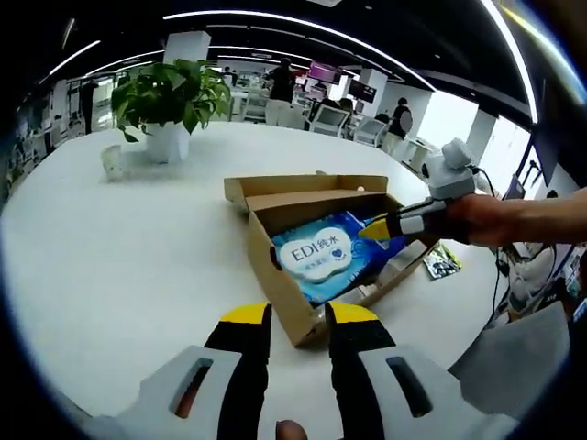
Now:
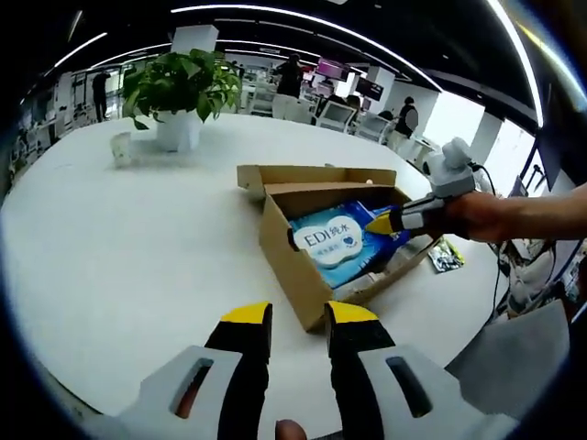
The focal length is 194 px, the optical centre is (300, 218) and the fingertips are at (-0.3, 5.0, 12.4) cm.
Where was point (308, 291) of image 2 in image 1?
[294, 309]
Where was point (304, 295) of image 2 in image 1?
[291, 313]
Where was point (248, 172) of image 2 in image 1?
[233, 186]
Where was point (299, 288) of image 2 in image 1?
[285, 306]
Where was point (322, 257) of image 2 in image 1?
[309, 271]
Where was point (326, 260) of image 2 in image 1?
[314, 275]
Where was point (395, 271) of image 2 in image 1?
[388, 283]
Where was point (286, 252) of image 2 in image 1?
[271, 269]
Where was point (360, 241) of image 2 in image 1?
[350, 253]
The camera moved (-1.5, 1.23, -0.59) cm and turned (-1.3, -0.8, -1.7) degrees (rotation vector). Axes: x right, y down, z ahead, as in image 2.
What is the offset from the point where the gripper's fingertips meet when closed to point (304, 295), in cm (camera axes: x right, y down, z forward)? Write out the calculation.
Same point in image 1: (291, 313)
Lens distortion: too large to triangulate
Depth by eye ≈ 19.5 cm
Right of the camera ≈ 0.5 cm
Down from the camera ≈ 8.2 cm
Offset = (right, down, depth) - fingertips = (0.5, 8.2, 19.5) - (-0.3, 5.0, 12.4) = (0.8, 3.2, 7.1) cm
Would closing now pinch that exact spot? no
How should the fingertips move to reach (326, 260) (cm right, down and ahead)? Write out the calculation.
Same point in image 1: (314, 275)
Lens distortion: small
Corrected for the turn = (314, 275) rotated by (1.3, 0.8, 1.7) degrees = (315, 271)
Disparity in x = 315 - 326 = -11 px
Pixels from centre = 315 - 300 = 15 px
Depth = (focal length · move right - pixels from centre · move ahead) / disparity = (194 · (-1.5) - 15 · (-0.59)) / (-11) = (-291 - (-8.85)) / (-11) = -282.15 / (-11) = 25.6 cm
Right of the camera ≈ 3.6 cm
Down from the camera ≈ 5.7 cm
Offset = (right, down, depth) - fingertips = (3.6, 5.7, 25.6) - (-0.3, 5.0, 12.4) = (3.9, 0.7, 13.2) cm
Would closing now pinch that exact spot? no
